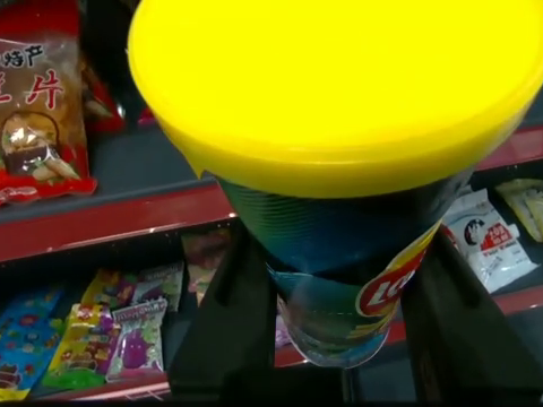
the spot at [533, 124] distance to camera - 39.7 centimetres
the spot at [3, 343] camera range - 79.5 centimetres
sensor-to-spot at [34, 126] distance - 43.2 centimetres
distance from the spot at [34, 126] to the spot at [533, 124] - 56.4 centimetres
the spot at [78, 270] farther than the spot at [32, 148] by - 46.7 centimetres
